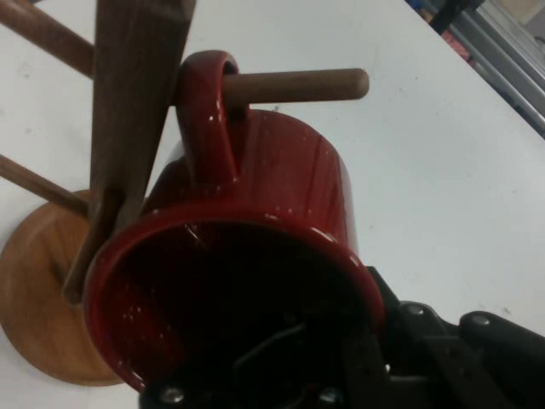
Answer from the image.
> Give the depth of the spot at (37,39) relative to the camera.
148 millimetres
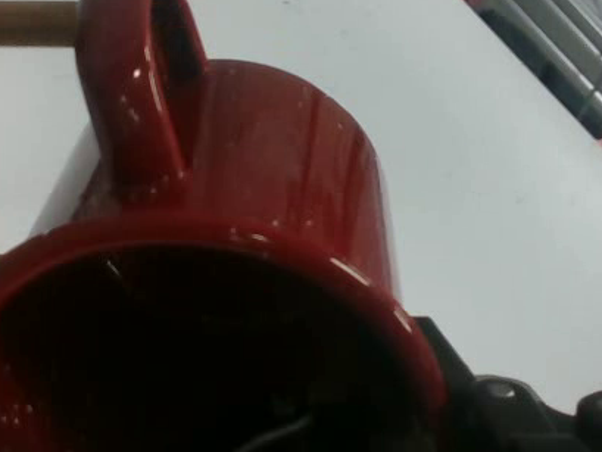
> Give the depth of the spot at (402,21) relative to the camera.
652 millimetres
